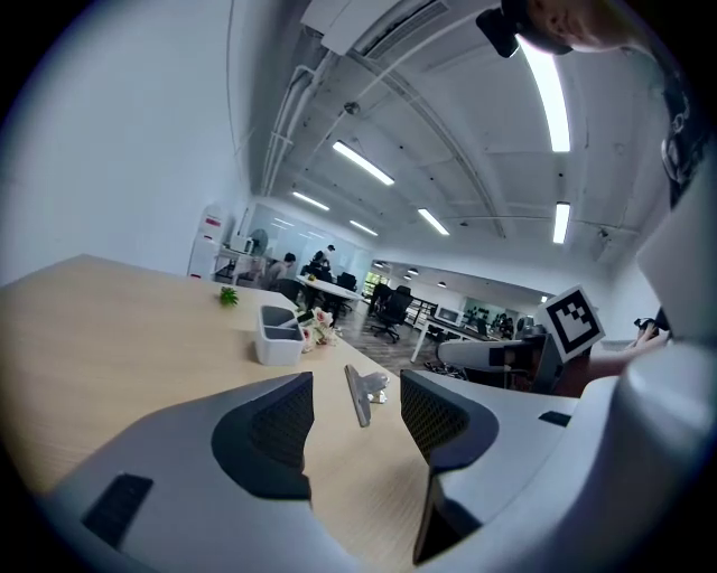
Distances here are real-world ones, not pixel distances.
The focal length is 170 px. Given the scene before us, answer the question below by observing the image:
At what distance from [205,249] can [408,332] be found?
15.174ft

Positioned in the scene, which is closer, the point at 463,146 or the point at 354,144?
the point at 463,146

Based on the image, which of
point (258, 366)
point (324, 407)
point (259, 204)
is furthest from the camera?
point (259, 204)

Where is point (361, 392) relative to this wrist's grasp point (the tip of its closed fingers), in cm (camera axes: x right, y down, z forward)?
(0.1, 15.7, 20.7)

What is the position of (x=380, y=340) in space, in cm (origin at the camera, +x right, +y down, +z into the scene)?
(44.3, 97.7, 315.8)

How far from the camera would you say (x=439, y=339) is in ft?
15.26

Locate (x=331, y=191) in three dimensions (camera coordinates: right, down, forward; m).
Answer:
(-0.879, -3.314, 5.222)

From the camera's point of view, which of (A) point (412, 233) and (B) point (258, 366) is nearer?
(B) point (258, 366)

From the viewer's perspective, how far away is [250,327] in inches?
16.91

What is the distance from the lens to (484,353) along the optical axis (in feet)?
0.51

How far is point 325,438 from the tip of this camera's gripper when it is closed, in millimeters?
185

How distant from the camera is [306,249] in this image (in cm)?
534.6

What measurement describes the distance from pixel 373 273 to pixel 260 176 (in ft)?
15.49

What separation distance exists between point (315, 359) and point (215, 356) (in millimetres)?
226

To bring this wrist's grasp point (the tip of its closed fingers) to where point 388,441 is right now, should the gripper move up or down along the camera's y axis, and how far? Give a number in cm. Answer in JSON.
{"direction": "down", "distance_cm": 18.7}

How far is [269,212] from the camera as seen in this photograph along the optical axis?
15.814ft

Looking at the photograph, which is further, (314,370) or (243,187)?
(243,187)

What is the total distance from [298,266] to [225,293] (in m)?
5.06

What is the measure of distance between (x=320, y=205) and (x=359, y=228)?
1.51 metres

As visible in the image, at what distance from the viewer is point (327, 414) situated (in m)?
0.24

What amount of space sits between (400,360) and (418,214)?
4633 millimetres

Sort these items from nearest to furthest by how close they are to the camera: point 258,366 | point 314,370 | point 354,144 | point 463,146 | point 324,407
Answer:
1. point 324,407
2. point 258,366
3. point 314,370
4. point 463,146
5. point 354,144

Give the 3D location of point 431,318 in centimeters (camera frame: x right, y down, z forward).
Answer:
(127.6, 48.8, 274.4)

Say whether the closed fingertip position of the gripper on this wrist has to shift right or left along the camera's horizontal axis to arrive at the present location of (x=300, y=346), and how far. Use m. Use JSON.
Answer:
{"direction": "left", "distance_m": 0.127}

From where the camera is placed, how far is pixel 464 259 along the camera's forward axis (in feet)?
14.58

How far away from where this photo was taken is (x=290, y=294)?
7.276 ft

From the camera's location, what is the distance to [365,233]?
18.805 feet
